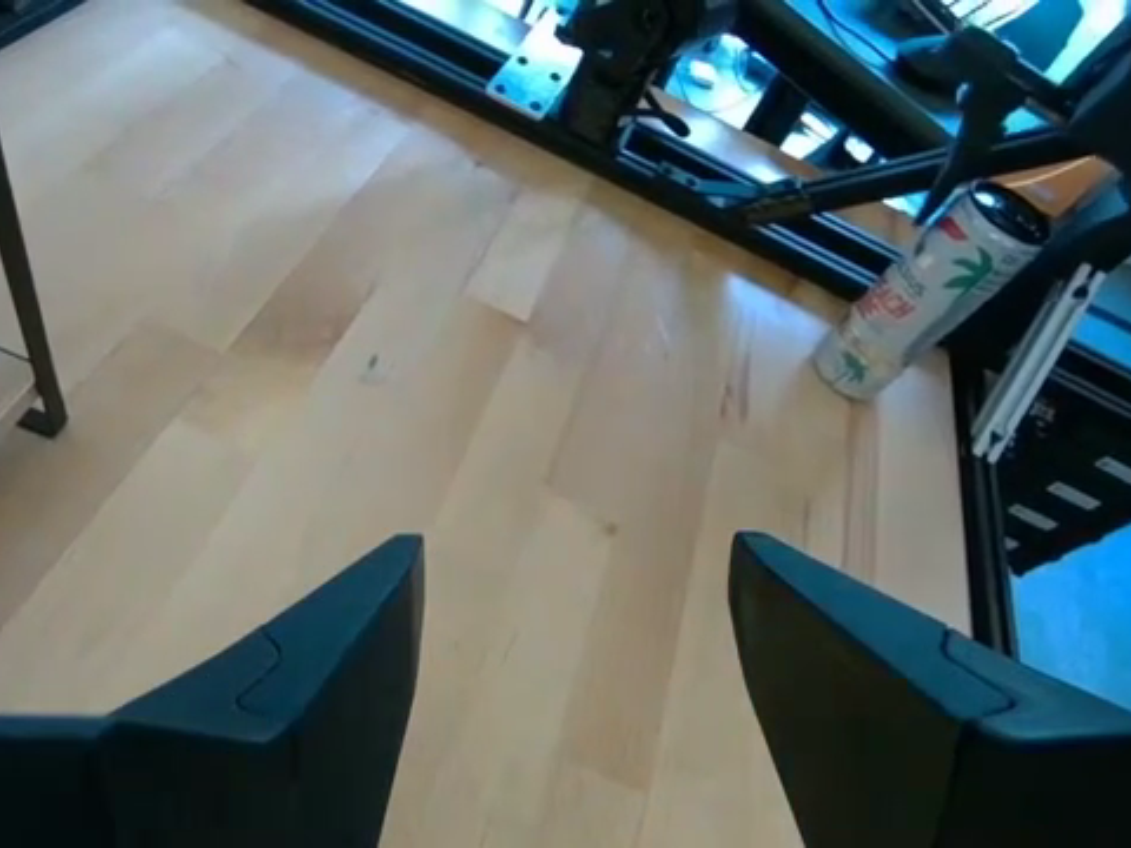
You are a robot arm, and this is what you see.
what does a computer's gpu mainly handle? graphics and parallel calculations
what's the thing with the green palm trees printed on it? a drink can
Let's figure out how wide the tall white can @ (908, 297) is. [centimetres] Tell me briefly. My estimate is 5.5 centimetres.
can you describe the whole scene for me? two dark gripper fingers reach in from the bottom over a mostly bare wooden surface. black metal rails run along the back and right side, with robot-like hardware and cables mounted near the top. a printed drink can stands near the right edge, and part of a dark metal stand shows on the left.
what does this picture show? a gripper's two dark fingers are held over a light wooden tabletop, with metal framing and some equipment along the far edge.
